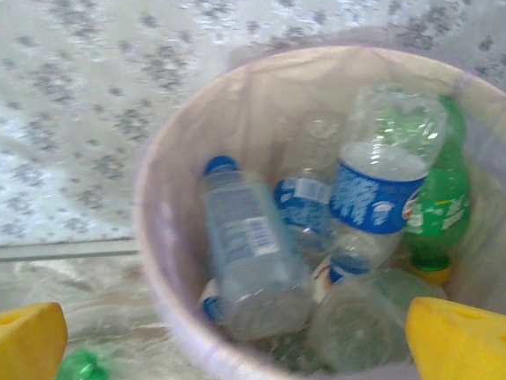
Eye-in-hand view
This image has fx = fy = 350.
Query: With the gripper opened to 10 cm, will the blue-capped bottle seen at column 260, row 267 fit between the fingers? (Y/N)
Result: Y
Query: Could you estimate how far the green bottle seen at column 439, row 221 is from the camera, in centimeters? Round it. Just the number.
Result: 26
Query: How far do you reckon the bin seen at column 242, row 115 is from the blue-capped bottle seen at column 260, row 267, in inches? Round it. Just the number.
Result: 6
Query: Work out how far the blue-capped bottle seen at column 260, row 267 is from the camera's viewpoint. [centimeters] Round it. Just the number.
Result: 21
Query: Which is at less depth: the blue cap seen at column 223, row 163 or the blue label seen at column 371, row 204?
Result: blue label
